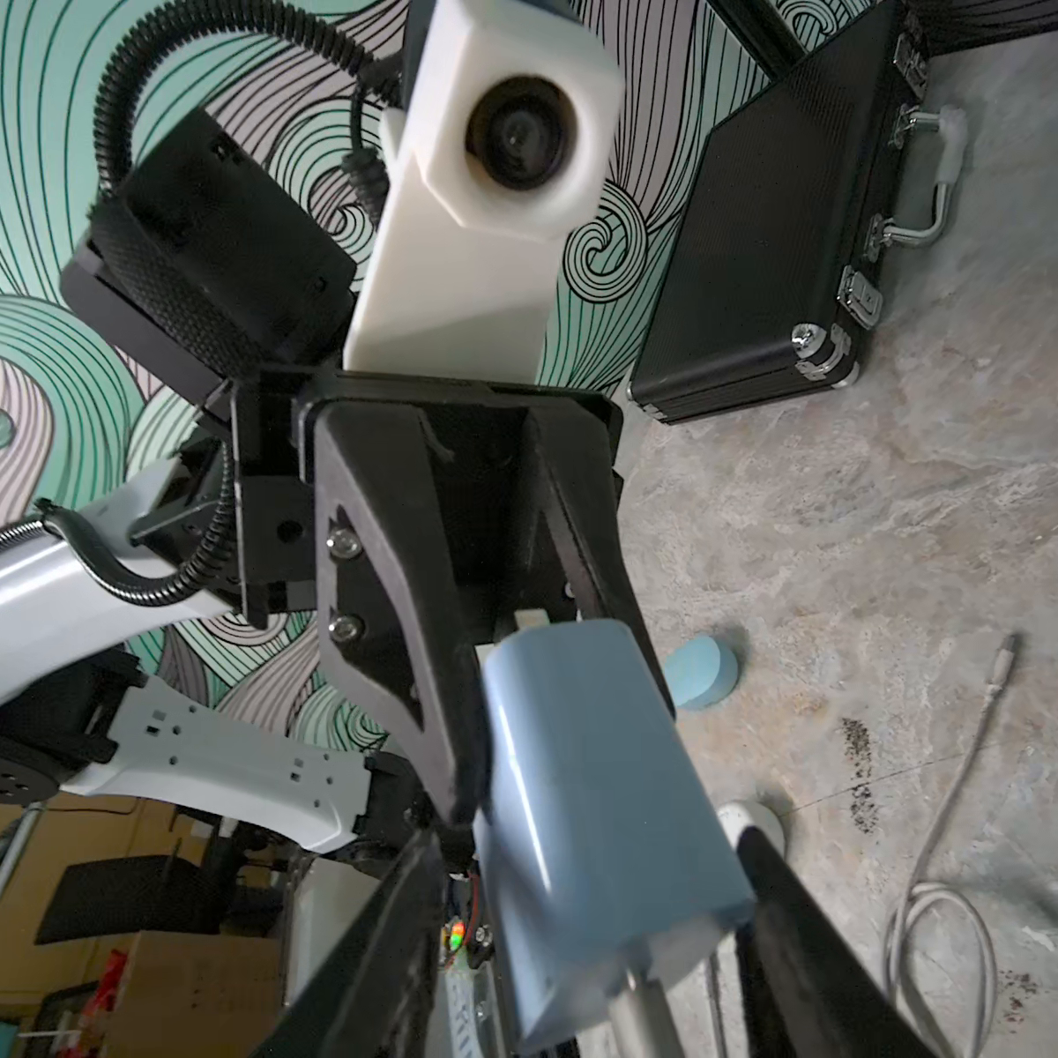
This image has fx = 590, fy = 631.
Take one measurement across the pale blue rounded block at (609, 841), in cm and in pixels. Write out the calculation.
True size ~ 3.7 cm
Edges: (478, 861), (720, 825)
Size in the image = sqrt((720 - 478)**2 + (861 - 825)**2) = 245 px
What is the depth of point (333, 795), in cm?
50.0
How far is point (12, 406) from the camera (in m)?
0.58
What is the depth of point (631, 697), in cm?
9.0
